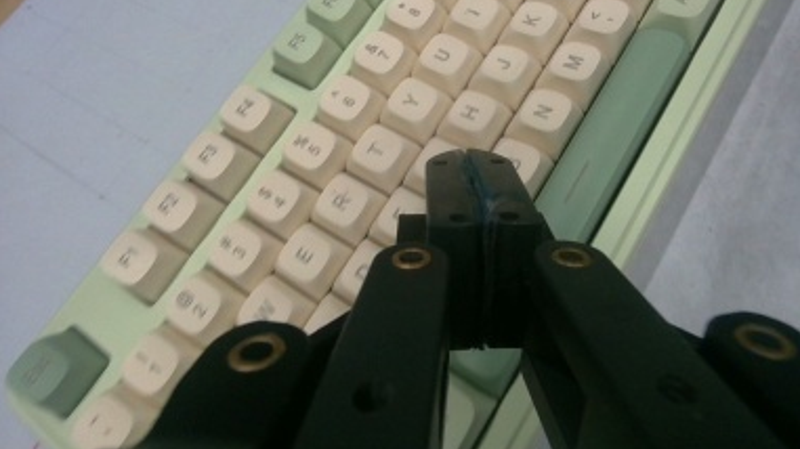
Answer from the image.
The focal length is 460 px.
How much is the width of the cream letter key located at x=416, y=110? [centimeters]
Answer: 1.9 cm
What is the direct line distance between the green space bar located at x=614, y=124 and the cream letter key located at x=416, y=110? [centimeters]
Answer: 6.4 cm
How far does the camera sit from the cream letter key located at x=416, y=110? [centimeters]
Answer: 15.5 cm
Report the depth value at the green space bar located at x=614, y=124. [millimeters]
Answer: 141 mm
